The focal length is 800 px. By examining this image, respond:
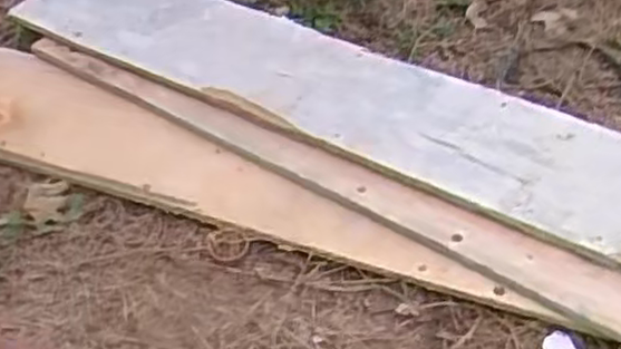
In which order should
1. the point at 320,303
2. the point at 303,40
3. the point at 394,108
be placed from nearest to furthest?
the point at 320,303 → the point at 394,108 → the point at 303,40

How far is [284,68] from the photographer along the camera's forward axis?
719 millimetres

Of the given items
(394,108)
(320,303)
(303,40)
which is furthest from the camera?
(303,40)

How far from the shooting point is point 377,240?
1.963 feet

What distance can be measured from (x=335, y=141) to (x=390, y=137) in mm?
45

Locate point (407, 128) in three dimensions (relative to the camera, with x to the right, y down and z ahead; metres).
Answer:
(0.079, -0.037, 0.652)

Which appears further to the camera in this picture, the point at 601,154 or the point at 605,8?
the point at 605,8

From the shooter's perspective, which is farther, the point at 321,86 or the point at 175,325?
the point at 321,86

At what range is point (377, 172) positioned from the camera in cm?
63.0

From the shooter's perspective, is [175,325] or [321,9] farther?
[321,9]

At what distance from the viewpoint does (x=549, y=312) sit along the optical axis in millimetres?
544

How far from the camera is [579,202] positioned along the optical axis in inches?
22.84

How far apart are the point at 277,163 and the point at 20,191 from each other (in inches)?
8.69

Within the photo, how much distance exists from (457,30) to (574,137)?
0.205m

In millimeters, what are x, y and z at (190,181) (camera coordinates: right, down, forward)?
(-98, 5, 655)

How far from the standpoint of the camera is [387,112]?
0.667 meters

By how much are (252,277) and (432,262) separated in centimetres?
13.4

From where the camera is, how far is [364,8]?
2.690 feet

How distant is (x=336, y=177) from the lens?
0.632 m

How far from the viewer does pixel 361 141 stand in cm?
64.7

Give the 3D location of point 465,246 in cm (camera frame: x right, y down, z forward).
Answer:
(11.0, 5.1, 57.3)

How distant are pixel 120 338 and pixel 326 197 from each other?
0.606 feet

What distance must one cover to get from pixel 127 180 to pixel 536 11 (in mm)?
431
